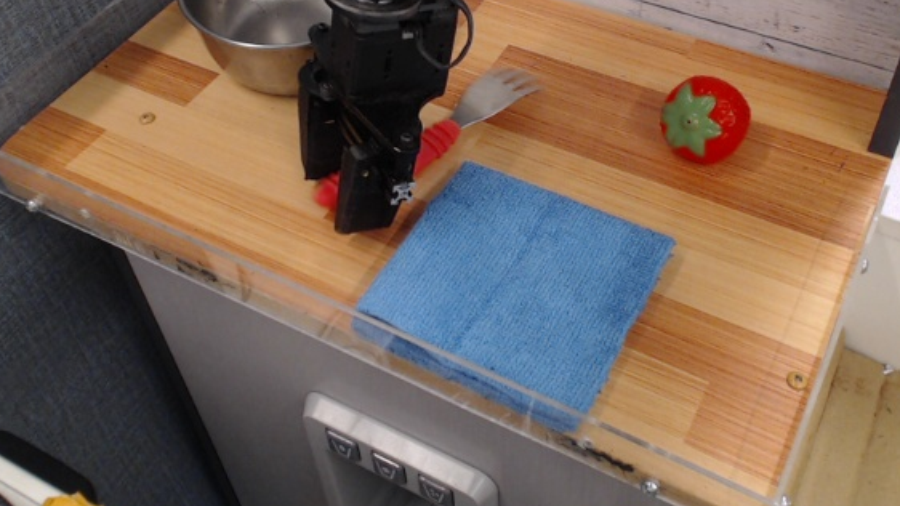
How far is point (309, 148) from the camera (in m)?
0.46
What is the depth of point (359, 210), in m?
0.42
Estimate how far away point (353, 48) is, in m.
0.39
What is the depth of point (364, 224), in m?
0.43
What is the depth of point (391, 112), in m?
0.41
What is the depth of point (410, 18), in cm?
39.7
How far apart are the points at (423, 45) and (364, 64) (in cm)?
2.7
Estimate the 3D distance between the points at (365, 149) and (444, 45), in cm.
5.5
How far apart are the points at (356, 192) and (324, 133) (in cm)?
5.8
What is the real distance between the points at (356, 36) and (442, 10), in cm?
3.8
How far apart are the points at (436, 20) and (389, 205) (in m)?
0.09
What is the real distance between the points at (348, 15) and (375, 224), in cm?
10.3
